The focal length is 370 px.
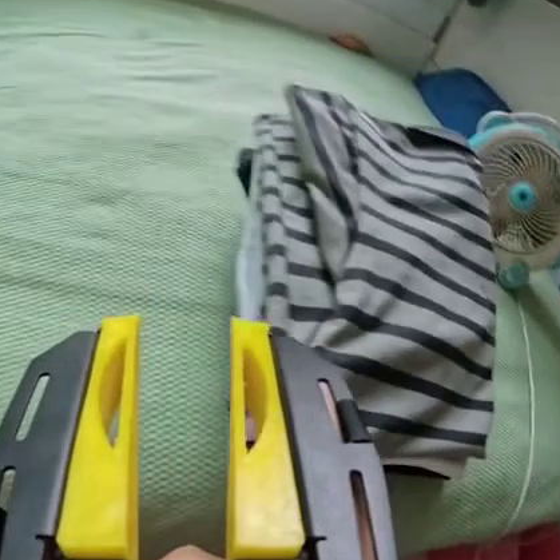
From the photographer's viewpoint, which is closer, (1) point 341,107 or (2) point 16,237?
(2) point 16,237

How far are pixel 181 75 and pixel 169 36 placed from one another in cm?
24.5

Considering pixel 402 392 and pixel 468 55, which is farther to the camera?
pixel 468 55

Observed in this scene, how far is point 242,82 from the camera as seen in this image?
2.500 ft

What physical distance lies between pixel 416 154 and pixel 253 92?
43.3 centimetres

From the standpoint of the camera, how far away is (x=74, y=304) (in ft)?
1.06

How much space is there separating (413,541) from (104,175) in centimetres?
58.5

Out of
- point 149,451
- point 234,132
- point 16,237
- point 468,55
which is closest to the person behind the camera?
point 149,451

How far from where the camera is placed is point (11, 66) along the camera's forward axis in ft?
1.73

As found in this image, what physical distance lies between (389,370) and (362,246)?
104mm

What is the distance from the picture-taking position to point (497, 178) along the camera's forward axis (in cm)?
62.6

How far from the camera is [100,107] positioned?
52.1cm

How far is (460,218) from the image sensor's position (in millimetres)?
400

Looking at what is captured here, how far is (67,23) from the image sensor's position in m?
0.72

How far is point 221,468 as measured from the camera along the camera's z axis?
0.29m

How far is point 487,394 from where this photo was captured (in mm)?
344

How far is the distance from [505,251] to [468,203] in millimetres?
312

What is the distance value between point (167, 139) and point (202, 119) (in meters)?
0.10

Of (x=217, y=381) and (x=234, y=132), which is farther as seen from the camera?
(x=234, y=132)

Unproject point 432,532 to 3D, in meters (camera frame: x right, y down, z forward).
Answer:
(0.199, 0.285, 0.370)

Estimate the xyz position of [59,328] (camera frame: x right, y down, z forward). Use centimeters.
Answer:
(-20.2, 4.1, 30.1)

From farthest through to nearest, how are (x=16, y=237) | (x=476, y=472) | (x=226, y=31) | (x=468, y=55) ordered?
(x=468, y=55) → (x=226, y=31) → (x=476, y=472) → (x=16, y=237)

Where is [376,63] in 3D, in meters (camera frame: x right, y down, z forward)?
(0.400, -0.828, 1.336)
